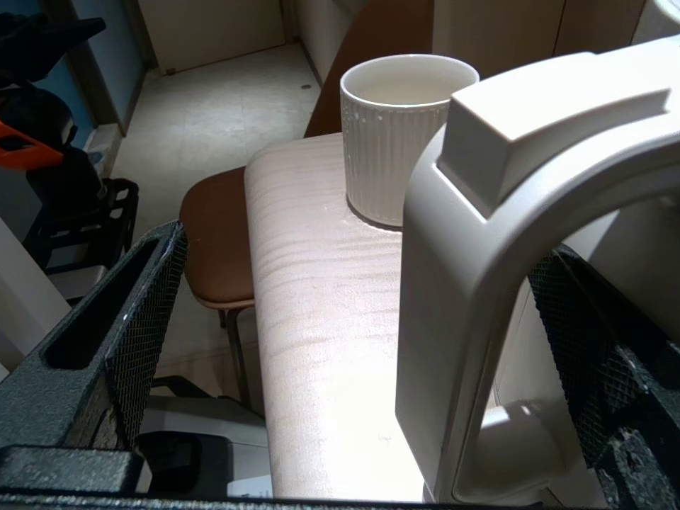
Which is farther away in this picture, the surface at (62,292) or the surface at (190,306)? The surface at (190,306).
Which of the surface at (260,35) or the surface at (320,265) is the shorter distance from the camera? The surface at (320,265).
Distance from camera: which is greater, the surface at (128,76) or the surface at (360,91)? The surface at (128,76).
What's the distance from my viewpoint to the surface at (40,377) (cm)? A rough figure will do. Roughly 7 centimetres.
need distance the surface at (40,377) to the surface at (62,292)
(Unit: cm) A rough figure will do. Roughly 56 centimetres.
Distance from the surface at (190,306) to the surface at (320,265) (cm)? A rough figure will do. Roughly 123 centimetres.
How far is the surface at (260,35) away from the surface at (128,76) (cm)? A rough figure will do. Roughly 115 centimetres.
